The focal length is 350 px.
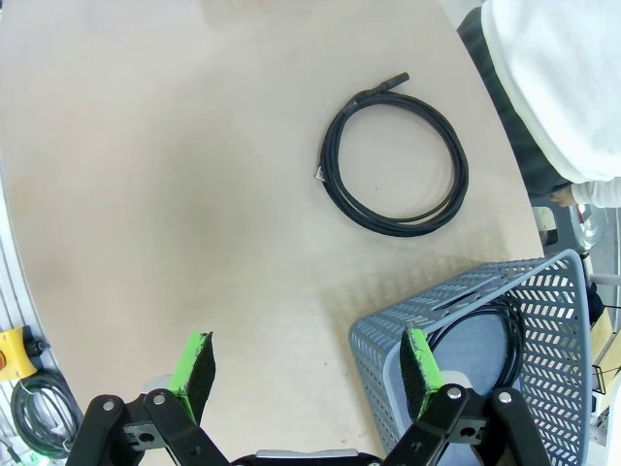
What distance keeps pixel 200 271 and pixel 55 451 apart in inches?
16.86

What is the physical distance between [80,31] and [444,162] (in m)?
0.471

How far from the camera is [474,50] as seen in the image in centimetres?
40.2

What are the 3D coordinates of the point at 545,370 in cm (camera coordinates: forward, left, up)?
(33.1, -27.9, -15.4)

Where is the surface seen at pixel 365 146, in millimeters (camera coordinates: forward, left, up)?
(358, -57, 100)

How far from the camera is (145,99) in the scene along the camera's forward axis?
12.57 inches

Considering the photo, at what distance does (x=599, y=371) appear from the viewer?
123.9 cm

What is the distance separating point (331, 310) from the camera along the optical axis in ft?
1.139

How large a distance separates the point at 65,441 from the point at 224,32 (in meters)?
0.616

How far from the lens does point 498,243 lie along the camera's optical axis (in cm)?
38.6

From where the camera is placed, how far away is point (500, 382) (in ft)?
1.232

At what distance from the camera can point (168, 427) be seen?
0.255ft

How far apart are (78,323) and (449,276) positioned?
1.335 ft

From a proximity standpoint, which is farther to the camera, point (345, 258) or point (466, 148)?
point (466, 148)

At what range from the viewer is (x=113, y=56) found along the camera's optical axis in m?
0.312

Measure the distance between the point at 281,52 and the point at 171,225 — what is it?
0.719 ft

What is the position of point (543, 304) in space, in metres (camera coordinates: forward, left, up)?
(0.319, -0.253, -0.069)

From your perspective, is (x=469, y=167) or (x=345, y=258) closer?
(x=345, y=258)

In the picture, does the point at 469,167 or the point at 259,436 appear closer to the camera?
the point at 259,436

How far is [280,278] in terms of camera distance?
1.113 ft

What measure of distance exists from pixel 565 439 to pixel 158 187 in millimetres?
559
